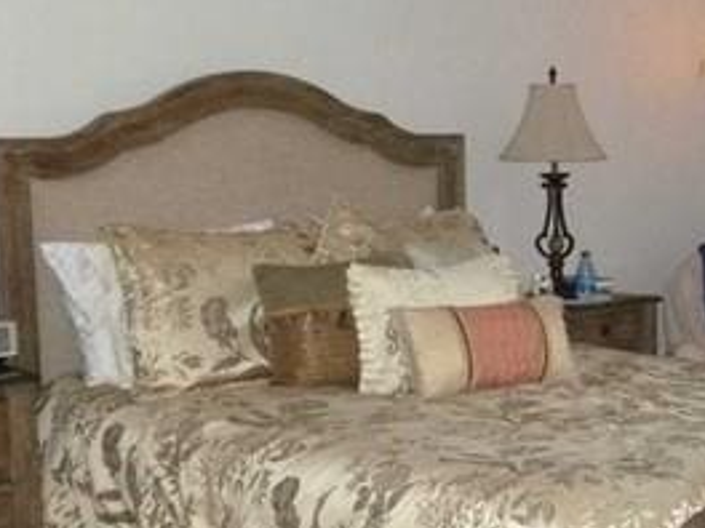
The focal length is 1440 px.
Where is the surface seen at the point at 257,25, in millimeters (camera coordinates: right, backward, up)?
(-294, -4758, 760)

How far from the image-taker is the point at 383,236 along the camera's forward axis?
430 centimetres

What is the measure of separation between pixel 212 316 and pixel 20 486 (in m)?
0.66

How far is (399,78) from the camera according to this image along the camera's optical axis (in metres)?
5.10

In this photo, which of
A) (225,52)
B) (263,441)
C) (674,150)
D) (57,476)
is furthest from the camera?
(674,150)

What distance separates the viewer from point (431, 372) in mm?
3626

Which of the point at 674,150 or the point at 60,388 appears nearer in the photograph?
the point at 60,388

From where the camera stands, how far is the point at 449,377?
3.64m

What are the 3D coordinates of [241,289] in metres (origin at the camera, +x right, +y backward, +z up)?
(-0.30, -4.02, -0.07)

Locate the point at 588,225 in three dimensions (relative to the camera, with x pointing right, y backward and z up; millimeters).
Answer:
(935, -5670, 156)

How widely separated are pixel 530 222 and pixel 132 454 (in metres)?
2.37

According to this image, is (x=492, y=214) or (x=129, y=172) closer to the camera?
(x=129, y=172)

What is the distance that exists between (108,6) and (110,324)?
1.02m

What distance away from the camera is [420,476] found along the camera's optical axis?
2.82m

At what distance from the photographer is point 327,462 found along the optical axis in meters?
3.04

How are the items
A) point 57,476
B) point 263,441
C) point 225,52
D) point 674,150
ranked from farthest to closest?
point 674,150 > point 225,52 > point 57,476 > point 263,441

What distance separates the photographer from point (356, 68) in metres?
4.99

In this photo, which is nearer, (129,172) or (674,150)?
(129,172)

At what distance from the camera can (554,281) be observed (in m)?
5.33

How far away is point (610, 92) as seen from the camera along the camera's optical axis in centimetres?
572

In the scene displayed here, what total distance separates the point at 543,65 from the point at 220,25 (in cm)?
140

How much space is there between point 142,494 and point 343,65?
1961mm

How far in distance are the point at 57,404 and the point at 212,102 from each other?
1.11 metres
